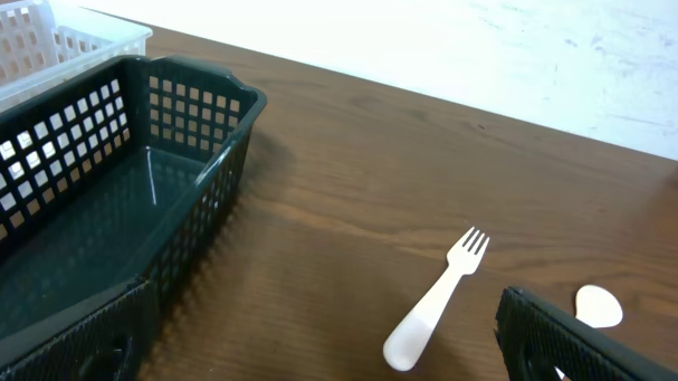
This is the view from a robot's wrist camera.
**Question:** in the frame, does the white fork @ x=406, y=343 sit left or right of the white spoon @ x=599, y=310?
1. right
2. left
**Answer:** 2

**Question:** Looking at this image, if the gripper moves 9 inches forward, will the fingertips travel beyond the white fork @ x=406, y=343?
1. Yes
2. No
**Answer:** 1

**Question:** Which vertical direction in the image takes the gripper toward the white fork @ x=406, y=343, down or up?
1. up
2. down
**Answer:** 2

